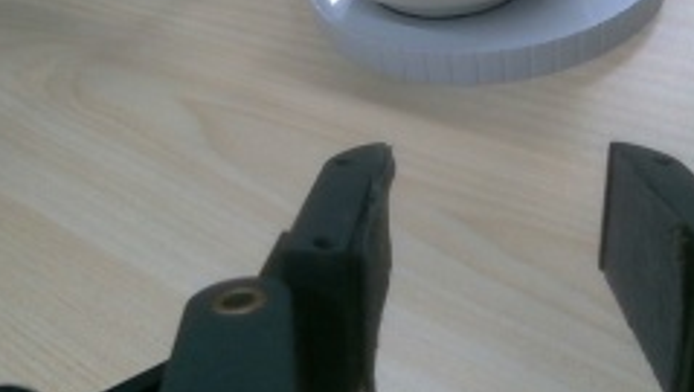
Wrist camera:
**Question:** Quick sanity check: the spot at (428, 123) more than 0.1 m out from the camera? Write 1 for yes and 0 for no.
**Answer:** 1

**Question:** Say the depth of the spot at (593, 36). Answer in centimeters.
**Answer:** 23.0 cm

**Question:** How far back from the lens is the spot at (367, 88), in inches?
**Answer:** 10.0 in

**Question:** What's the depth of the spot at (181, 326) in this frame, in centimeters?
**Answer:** 6.9 cm

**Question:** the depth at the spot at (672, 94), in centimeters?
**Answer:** 21.3 cm

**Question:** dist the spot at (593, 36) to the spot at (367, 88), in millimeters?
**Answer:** 92 mm

